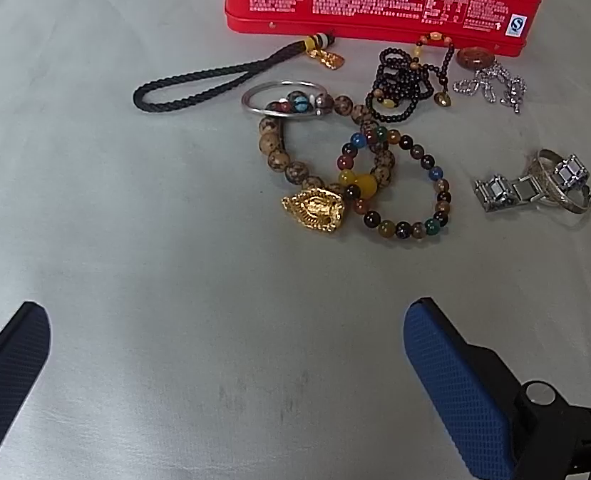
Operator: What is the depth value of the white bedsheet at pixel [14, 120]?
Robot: Approx. 21.9 centimeters.
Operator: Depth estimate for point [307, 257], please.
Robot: Approx. 19.5 centimeters.
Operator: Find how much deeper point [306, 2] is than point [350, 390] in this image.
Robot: Approx. 10.2 centimeters.
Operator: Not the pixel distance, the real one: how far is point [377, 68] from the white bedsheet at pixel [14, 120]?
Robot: Approx. 24.0 centimeters.
